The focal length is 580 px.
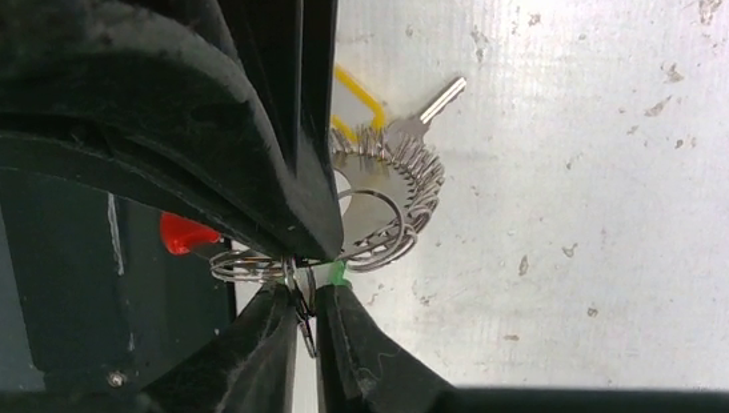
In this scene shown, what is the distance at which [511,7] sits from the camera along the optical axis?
27.3cm

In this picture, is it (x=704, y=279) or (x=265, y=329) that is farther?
(x=704, y=279)

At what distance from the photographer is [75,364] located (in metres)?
0.35

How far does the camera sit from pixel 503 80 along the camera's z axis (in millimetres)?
282

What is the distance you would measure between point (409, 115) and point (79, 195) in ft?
0.61

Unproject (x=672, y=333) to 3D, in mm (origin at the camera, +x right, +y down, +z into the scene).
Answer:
(160, 67, 314)

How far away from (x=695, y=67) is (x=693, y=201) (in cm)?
6.4

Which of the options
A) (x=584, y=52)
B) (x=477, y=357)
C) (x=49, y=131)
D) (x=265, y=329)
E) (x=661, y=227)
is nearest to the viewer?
(x=49, y=131)

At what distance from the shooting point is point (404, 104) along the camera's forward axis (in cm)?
28.8

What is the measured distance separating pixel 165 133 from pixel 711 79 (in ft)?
0.90

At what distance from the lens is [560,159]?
291 mm

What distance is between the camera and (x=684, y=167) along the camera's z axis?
0.29 metres

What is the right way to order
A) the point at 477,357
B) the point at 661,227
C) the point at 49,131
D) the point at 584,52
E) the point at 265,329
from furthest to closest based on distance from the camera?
the point at 477,357, the point at 661,227, the point at 584,52, the point at 265,329, the point at 49,131

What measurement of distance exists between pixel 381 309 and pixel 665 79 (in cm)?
17.8

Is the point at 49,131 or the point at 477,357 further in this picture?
the point at 477,357

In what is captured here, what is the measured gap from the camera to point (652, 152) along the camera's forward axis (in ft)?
0.94

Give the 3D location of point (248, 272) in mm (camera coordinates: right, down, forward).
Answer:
(-32, 18, 157)

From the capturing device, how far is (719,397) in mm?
36

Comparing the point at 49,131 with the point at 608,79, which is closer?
the point at 49,131

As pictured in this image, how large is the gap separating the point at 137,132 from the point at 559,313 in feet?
0.93

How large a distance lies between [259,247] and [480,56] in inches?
7.32

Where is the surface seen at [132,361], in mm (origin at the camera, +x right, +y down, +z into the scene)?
(-143, 95, 343)

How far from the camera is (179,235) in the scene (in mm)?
174
